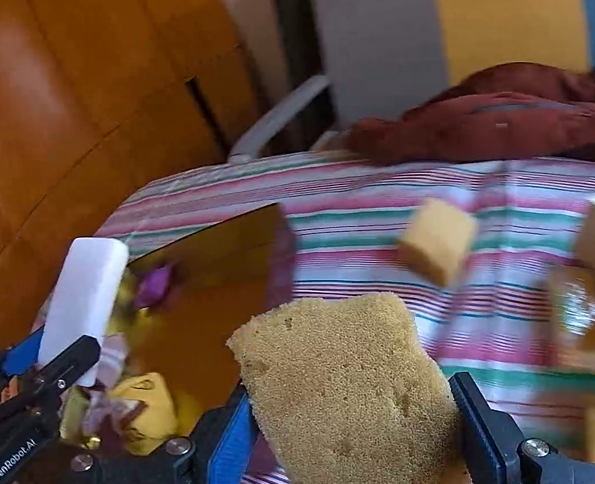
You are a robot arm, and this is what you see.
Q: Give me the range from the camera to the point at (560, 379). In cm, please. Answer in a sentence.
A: By my estimate, the point at (560, 379) is 17.8 cm from the camera.
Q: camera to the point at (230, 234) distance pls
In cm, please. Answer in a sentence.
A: The point at (230, 234) appears at a camera distance of 42.5 cm.
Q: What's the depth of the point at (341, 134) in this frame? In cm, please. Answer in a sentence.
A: The point at (341, 134) lies at roughly 107.7 cm from the camera.
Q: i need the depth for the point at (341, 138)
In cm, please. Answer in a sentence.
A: The estimated depth of the point at (341, 138) from the camera is 106.0 cm.
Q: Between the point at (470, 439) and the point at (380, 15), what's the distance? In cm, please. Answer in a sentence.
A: As the crow flies, the point at (470, 439) to the point at (380, 15) is 101.0 cm.
